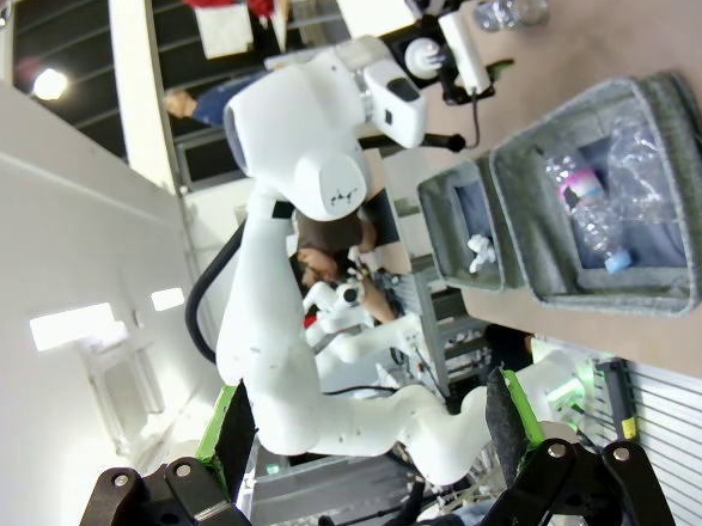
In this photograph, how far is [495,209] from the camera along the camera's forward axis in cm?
63.2

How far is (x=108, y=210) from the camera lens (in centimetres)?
333.5

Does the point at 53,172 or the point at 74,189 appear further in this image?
the point at 74,189

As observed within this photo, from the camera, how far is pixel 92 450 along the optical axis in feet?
6.76

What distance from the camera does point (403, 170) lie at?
5.986ft

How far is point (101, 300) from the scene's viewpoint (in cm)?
282.6

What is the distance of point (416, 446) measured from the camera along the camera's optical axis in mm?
793

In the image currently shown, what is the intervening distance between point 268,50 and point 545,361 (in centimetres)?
644.0

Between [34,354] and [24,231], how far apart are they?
2.370 ft

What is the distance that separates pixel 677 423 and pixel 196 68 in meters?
6.79

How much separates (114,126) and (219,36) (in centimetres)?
208.1

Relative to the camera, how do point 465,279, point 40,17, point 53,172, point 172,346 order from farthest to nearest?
point 40,17
point 172,346
point 53,172
point 465,279

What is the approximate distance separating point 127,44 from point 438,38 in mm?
6622

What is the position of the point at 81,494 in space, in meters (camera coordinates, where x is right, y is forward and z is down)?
(-1.421, 1.773, 1.216)

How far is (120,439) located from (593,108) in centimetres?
293.6

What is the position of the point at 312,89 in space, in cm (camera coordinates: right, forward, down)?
(-3.5, 38.9, -16.3)

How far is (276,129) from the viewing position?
15.56 inches

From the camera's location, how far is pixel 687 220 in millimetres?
289

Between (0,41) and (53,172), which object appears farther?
(0,41)

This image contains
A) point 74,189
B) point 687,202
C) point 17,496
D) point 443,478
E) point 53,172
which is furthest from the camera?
point 74,189

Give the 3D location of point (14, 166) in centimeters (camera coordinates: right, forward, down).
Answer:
(-198.8, 201.3, -58.8)

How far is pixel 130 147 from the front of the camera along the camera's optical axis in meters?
5.31

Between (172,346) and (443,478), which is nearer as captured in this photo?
(443,478)
